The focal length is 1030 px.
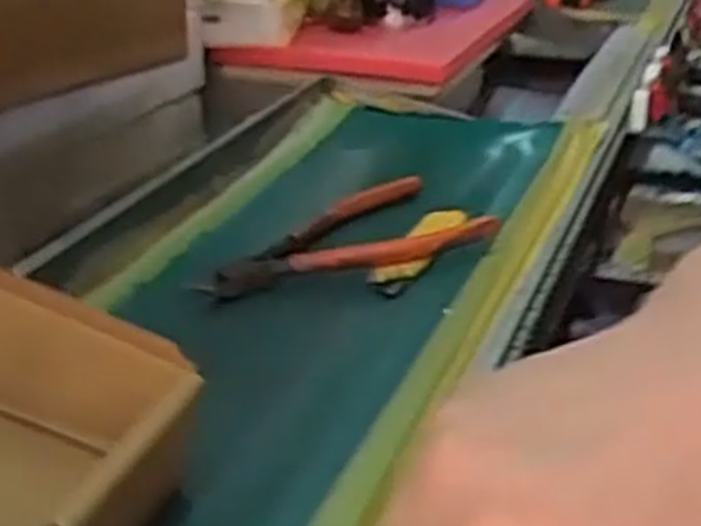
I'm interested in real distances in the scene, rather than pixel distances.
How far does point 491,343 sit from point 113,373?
0.539 feet

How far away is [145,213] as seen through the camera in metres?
0.54

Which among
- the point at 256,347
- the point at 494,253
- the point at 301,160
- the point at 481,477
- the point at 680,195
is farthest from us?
the point at 680,195

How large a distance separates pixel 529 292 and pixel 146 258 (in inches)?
7.48

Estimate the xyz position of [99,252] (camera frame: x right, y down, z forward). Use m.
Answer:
(-0.120, -0.005, 0.495)

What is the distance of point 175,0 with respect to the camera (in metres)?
0.66

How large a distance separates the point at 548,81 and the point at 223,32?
439 mm

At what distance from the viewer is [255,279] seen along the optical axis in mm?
486

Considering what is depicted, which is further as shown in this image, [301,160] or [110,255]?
[301,160]

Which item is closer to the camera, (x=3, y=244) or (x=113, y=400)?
(x=113, y=400)

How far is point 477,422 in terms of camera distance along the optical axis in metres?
0.23

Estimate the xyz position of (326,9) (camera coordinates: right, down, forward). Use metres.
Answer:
(-0.021, -0.218, 0.887)

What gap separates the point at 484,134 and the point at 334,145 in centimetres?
10.0

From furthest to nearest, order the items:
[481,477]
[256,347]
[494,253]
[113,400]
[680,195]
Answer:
[680,195] > [494,253] > [256,347] > [113,400] > [481,477]

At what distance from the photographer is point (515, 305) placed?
0.47 metres

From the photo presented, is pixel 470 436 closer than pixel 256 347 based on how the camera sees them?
Yes

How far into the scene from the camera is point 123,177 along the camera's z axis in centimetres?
75.8

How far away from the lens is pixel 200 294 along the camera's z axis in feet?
1.58

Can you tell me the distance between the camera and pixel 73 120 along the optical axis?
0.65 m

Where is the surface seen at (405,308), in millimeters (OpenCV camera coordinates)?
(25, 21, 468)

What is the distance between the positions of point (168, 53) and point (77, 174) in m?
0.10

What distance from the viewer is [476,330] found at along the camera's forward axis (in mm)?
437

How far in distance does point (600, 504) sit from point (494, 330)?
24.2cm
